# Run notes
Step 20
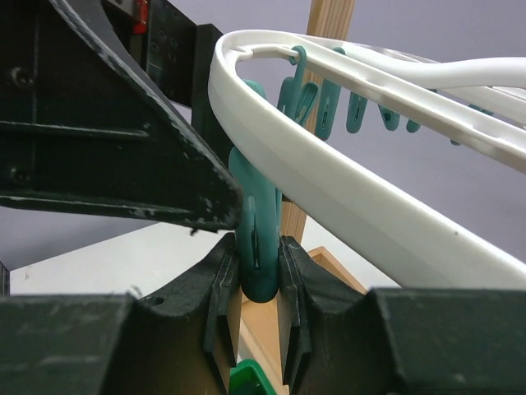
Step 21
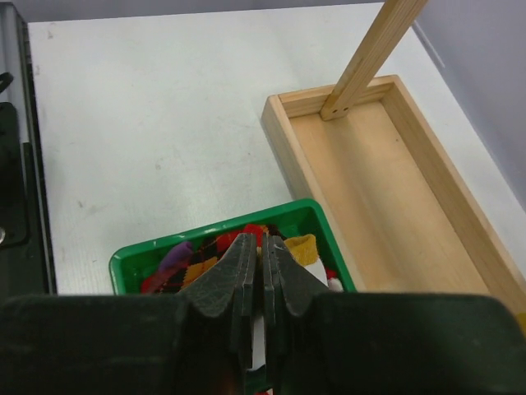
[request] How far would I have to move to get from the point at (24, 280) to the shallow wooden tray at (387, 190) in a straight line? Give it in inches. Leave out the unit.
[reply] 19.2
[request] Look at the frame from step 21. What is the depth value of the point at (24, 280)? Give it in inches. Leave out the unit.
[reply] 13.9
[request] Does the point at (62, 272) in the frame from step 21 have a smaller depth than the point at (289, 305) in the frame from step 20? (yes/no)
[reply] No
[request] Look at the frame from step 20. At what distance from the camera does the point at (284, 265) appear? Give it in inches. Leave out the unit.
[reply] 4.2
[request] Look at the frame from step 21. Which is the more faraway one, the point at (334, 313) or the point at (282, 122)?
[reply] point at (282, 122)
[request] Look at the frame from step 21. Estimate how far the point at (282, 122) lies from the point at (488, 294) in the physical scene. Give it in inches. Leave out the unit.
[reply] 15.2
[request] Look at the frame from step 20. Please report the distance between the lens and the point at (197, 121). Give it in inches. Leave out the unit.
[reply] 7.6
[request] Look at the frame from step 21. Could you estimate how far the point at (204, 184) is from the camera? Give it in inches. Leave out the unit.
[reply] 17.5
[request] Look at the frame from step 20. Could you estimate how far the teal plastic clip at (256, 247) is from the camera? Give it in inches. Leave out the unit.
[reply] 4.7
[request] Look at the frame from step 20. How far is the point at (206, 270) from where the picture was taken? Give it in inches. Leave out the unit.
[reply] 3.8
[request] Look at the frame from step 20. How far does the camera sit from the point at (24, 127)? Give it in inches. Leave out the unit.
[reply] 3.7
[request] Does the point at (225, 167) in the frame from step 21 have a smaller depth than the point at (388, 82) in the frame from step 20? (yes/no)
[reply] No
